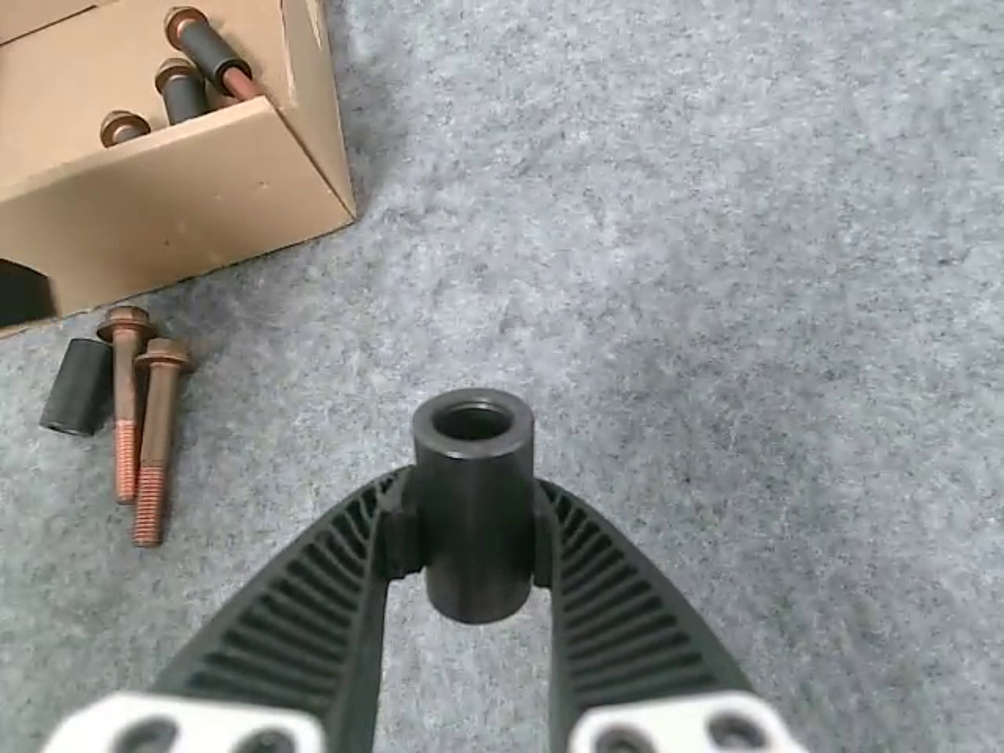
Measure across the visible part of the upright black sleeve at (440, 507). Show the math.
True size ≈ 2.4 cm
Edge pixels: (381, 507), (534, 507)
Size in pixels = 534 - 381 = 153 px
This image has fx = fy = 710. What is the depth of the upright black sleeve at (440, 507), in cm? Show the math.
Distance from the camera = focal length * true size / size in pixels = 710 * 2.4 / 153 = 11.1 cm
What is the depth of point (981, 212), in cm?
23.9
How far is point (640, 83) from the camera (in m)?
0.284
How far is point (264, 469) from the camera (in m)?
0.251
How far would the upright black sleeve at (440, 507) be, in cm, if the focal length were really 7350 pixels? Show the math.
Distance from the camera = focal length * true size / size in pixels = 7350 * 2.4 / 153 = 115.3 cm
